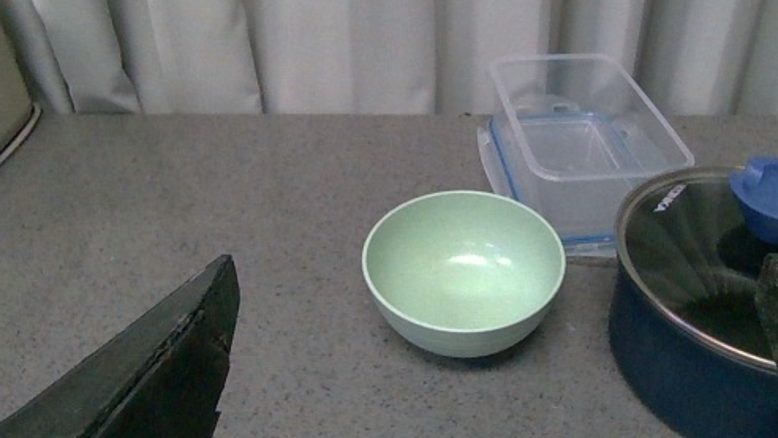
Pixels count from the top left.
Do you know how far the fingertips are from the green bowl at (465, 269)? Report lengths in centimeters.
38.1 centimetres
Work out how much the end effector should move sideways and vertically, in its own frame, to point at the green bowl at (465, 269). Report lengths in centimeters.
1.5 centimetres to the right and 25.8 centimetres down
